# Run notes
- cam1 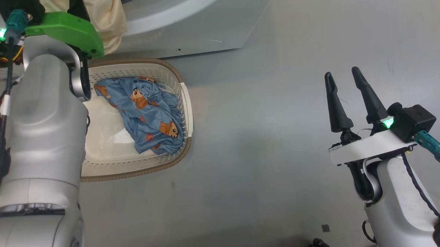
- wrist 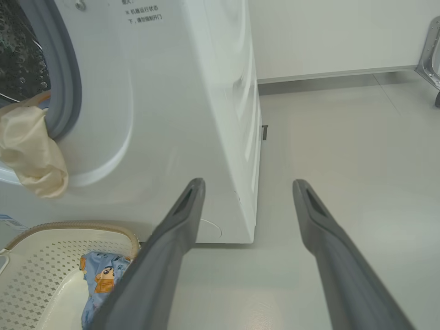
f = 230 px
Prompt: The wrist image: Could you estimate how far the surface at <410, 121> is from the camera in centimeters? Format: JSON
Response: {"result_cm": 60.7}

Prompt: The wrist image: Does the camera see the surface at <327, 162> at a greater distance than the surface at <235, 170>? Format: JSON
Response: {"result": true}

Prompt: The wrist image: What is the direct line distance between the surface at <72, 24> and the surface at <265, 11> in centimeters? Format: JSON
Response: {"result_cm": 60.2}

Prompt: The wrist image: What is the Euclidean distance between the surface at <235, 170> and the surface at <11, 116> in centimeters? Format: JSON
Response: {"result_cm": 27.7}

